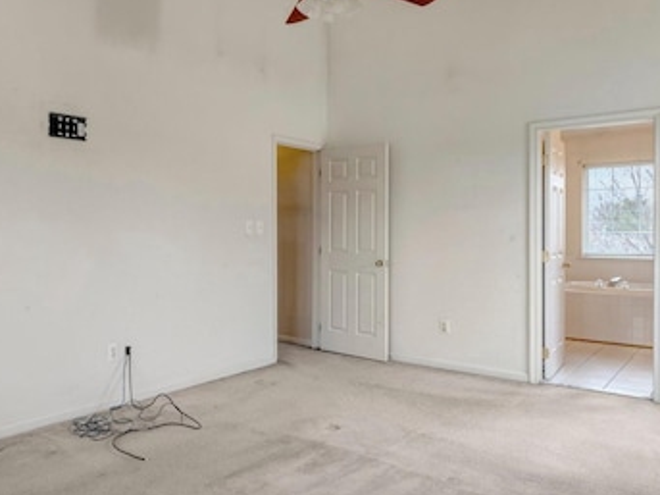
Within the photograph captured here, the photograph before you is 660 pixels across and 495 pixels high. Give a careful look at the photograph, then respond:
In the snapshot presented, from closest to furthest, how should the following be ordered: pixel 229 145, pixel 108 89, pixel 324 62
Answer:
pixel 108 89 → pixel 229 145 → pixel 324 62

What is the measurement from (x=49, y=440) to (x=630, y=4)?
15.9 ft

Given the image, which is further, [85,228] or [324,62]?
[324,62]

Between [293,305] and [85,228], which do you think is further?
[293,305]

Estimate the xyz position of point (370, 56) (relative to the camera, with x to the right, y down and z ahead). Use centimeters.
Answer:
(35, -179, 544)

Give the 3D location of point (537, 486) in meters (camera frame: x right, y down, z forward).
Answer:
(0.96, 1.13, 2.91)

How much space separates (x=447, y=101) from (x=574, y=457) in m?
2.99

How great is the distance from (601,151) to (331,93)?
3.87m

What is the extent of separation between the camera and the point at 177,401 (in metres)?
3.96

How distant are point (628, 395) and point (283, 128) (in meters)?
3.42

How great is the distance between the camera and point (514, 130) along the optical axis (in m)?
4.81

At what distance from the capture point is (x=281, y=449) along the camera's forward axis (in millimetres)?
3192

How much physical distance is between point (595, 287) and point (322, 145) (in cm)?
351

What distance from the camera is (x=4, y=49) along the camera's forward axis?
3.05m

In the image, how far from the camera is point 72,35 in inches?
134

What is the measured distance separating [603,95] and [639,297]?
2781mm

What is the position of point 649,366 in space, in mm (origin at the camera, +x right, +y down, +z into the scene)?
(2755, 1046, 5519)

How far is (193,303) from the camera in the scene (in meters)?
4.33

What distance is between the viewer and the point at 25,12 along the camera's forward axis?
10.3 ft

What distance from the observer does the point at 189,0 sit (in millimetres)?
4190

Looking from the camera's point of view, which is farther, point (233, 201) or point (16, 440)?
point (233, 201)

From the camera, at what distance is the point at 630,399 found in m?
4.46

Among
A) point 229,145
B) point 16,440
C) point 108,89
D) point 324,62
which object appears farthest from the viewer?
point 324,62
